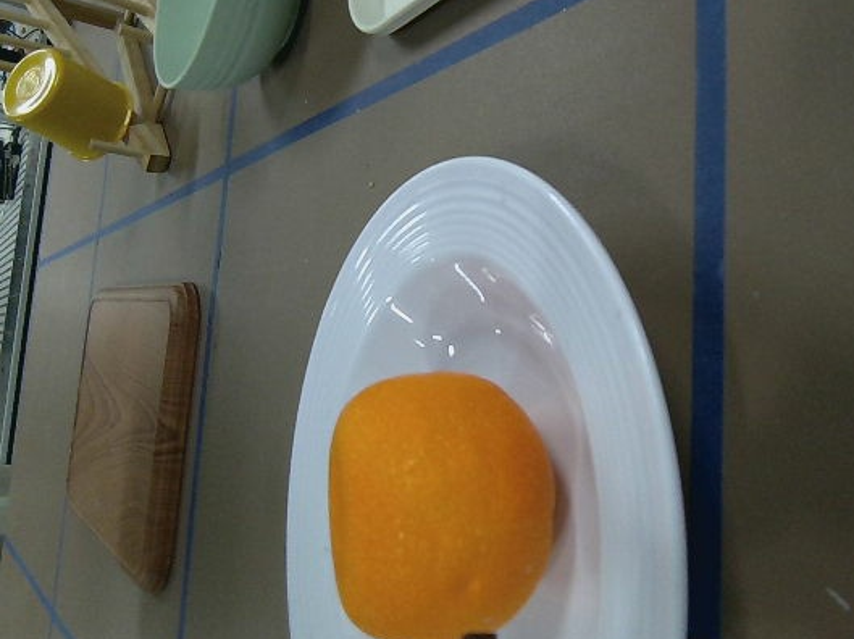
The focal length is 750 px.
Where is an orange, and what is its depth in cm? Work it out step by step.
Pixel: (443, 488)
Opposite edges: (330, 509), (552, 509)
Size in pixels = 552 - 330 = 222 px
Real size ≈ 5.9 cm
Depth = focal length × real size / size in pixels = 750 × 5.9 / 222 = 19.9 cm
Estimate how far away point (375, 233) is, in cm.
27.2
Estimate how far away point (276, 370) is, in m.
0.413
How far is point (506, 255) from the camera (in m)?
0.223
